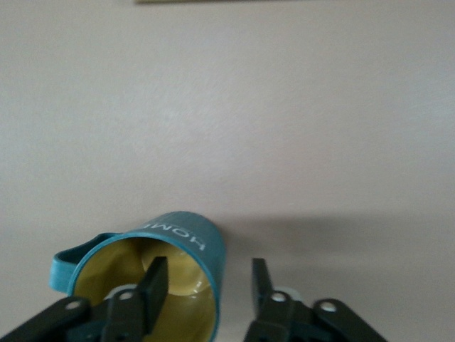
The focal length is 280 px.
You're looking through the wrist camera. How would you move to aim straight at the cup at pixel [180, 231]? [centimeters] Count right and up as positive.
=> (-2.0, 2.1)
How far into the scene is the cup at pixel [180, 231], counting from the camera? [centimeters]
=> 17.4
